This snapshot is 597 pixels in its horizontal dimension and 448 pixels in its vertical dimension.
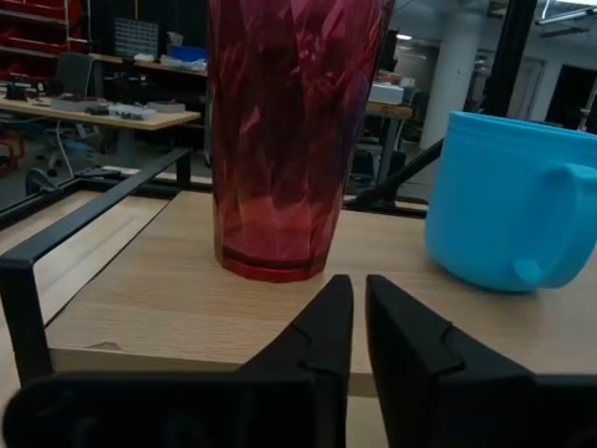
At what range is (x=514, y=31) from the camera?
682mm

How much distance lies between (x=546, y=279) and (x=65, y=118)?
7.664 ft

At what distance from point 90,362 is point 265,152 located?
10.8 centimetres

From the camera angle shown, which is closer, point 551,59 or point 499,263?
point 499,263

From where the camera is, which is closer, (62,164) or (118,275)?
(118,275)

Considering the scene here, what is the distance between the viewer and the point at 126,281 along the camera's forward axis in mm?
198

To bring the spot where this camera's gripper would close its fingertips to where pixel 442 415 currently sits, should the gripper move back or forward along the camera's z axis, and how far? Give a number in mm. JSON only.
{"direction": "back", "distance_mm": 50}

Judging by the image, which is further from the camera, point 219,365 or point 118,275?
point 118,275

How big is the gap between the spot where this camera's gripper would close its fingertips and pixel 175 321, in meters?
0.10

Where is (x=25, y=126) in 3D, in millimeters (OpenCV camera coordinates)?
(-2274, -816, 3530)

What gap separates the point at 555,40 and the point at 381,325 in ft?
17.88

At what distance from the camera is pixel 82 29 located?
3867 mm

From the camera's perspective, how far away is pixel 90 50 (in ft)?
12.65

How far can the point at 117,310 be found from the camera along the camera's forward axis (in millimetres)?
176

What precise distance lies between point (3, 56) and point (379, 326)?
4.79 m

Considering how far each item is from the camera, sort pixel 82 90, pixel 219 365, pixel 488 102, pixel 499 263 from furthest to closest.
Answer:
pixel 82 90 > pixel 488 102 > pixel 499 263 > pixel 219 365

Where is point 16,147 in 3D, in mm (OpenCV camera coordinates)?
(-2306, -628, 3473)

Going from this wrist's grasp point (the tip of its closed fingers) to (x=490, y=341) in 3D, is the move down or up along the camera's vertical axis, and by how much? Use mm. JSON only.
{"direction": "down", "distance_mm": 37}

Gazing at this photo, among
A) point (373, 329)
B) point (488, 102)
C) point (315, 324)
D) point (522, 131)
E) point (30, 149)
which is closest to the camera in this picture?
point (315, 324)

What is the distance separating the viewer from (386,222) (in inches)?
13.65

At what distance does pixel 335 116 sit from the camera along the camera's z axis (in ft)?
0.59

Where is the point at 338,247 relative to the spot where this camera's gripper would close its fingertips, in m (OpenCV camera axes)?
(0.010, -0.004, 0.172)

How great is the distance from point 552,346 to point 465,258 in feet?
0.20

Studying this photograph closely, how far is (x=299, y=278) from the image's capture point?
22.0 centimetres

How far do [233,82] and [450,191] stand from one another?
0.13 m

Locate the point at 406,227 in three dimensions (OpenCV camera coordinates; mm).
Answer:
(93, 3, 341)

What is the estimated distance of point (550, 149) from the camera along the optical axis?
0.588ft
